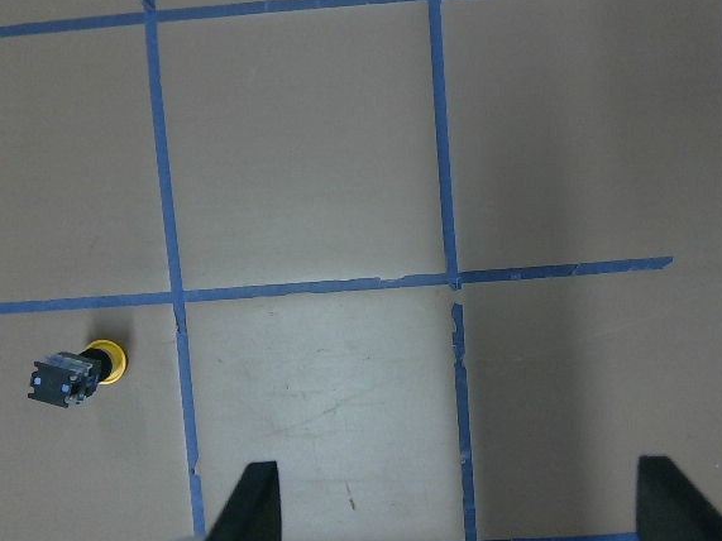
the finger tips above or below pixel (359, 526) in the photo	Above.
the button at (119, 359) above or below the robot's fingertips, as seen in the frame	Above.
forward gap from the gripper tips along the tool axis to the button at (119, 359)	34.3 cm.
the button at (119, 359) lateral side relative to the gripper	Left.
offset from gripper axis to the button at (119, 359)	26.7 cm to the left, then 6.9 cm down.
